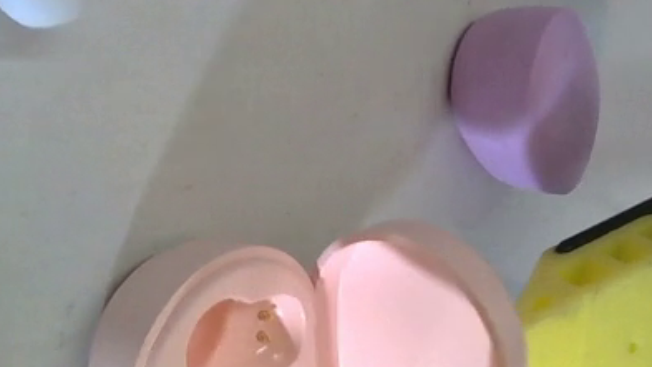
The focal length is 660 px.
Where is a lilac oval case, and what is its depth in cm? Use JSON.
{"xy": [526, 72], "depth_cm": 15.3}
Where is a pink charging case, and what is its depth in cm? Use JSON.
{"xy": [400, 337], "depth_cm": 11.0}
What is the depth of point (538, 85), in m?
0.155
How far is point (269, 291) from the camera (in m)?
0.104
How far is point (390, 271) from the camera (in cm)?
10.8
